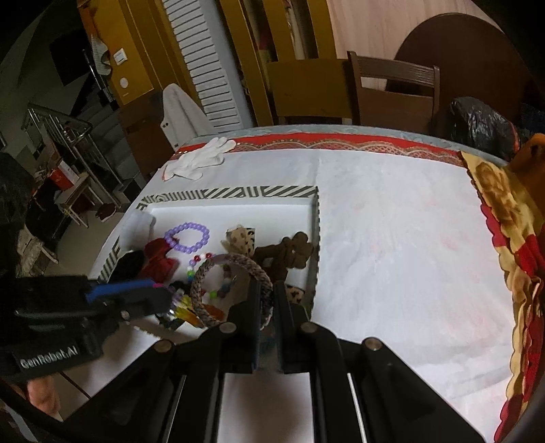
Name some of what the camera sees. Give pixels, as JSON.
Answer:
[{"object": "braided grey-purple ring bracelet", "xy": [211, 272]}]

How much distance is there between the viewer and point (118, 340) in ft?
0.743

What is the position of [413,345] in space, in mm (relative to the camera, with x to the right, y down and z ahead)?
(160, 119, 156)

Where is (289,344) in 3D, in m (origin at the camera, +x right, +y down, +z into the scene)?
(0.010, 0.043, 0.072)

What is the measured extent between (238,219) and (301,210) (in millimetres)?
94

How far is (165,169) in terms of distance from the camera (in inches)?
18.58

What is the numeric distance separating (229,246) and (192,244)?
7.8cm

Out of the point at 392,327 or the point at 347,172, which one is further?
the point at 347,172

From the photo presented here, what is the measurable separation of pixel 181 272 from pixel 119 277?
0.103m

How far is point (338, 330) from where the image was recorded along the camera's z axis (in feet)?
0.628

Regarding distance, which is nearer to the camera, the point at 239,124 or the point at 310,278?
the point at 310,278

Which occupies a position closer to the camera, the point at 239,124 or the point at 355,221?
the point at 355,221

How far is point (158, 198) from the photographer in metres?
0.360

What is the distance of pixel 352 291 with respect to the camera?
0.213 meters

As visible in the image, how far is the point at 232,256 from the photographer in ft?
0.472

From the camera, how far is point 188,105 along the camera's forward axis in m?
0.789

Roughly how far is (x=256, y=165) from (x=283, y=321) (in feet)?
1.164

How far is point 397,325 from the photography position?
175 mm
